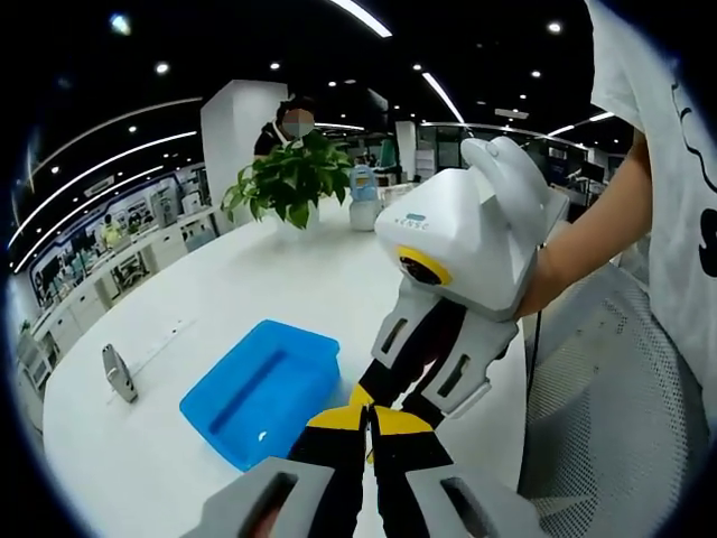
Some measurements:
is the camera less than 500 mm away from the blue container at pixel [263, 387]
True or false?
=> true
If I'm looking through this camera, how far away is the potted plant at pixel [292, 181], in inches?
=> ~19.5 in
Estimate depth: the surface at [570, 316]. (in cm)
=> ~22.2 cm
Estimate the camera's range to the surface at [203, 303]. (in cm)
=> ~44.4 cm
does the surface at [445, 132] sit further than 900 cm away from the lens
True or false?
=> false
